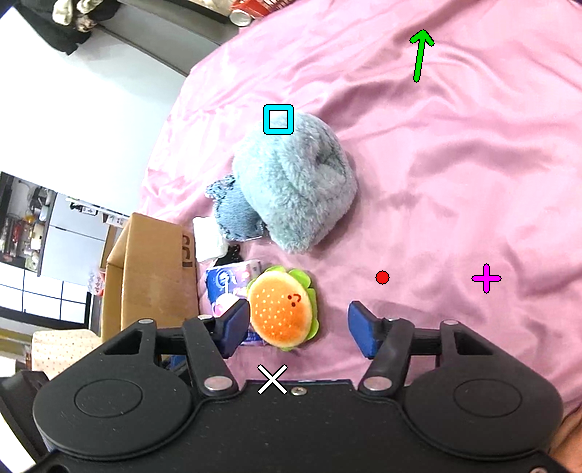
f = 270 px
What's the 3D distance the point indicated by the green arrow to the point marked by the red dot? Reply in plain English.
Straight line: 22.2cm.
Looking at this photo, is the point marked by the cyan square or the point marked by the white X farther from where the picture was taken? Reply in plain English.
The point marked by the white X, it's more distant.
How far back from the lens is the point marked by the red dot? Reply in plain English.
Roughly 17.0cm from the viewpoint.
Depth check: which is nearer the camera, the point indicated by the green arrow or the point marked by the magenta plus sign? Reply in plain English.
Pretty sure it's the point marked by the magenta plus sign.
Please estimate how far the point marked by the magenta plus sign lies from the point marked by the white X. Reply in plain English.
That's roughly 17.7cm.
